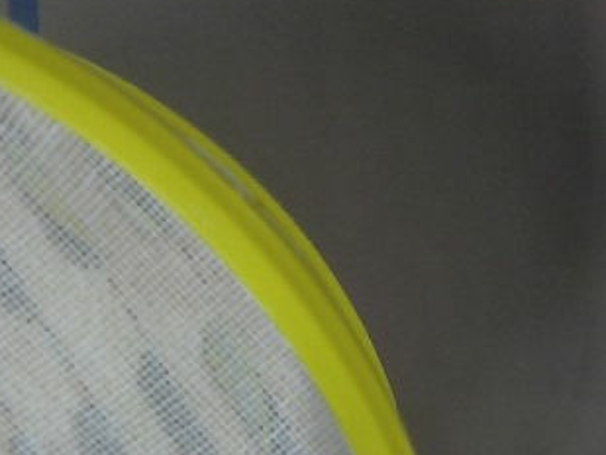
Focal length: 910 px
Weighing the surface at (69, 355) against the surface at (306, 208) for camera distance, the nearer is the surface at (69, 355).
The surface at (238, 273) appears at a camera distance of 11.9 cm.
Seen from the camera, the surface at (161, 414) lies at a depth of 17.0 cm.
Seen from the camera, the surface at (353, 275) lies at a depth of 31.3 cm.
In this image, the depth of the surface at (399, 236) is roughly 31.2 cm.
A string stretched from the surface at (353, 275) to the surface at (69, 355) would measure 15.2 cm.
